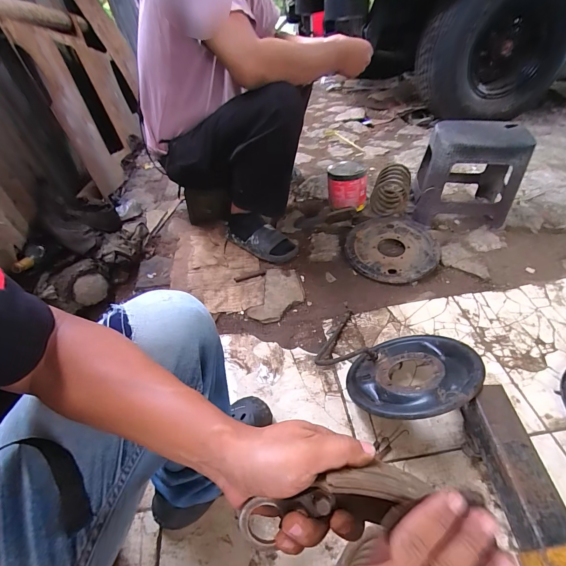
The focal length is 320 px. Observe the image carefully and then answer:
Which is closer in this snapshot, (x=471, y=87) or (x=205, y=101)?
(x=205, y=101)

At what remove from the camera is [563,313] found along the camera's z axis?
0.866 m

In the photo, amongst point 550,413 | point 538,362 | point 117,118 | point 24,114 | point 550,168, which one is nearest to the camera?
point 550,413

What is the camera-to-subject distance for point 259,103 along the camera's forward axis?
747mm

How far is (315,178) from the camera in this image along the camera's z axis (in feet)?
4.946

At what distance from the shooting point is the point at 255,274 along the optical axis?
3.449 feet

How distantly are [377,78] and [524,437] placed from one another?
240.9 centimetres

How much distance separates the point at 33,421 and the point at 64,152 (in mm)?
1171

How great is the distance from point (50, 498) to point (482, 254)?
1171 millimetres

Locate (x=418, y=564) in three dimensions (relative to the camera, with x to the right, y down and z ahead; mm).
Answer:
(84, 174, 193)

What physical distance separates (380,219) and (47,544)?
3.810 ft

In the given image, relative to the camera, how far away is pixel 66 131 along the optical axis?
1.167 m

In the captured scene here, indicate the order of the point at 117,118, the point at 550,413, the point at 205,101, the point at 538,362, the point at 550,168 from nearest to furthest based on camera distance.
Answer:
the point at 550,413 → the point at 538,362 → the point at 205,101 → the point at 550,168 → the point at 117,118

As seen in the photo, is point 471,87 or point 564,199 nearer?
point 564,199

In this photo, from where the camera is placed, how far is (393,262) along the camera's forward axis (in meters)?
1.041

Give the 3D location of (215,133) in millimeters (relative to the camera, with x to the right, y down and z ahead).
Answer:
(-172, -383, 830)

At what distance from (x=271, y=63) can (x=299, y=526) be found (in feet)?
2.825

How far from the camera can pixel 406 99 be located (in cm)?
226.5

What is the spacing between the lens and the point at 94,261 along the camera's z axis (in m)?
0.996

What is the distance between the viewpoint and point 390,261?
3.417 ft

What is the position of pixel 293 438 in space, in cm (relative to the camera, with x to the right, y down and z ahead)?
(0.8, 11.9, 24.0)

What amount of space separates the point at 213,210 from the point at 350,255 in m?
0.536

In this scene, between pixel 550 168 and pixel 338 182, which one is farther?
pixel 550 168
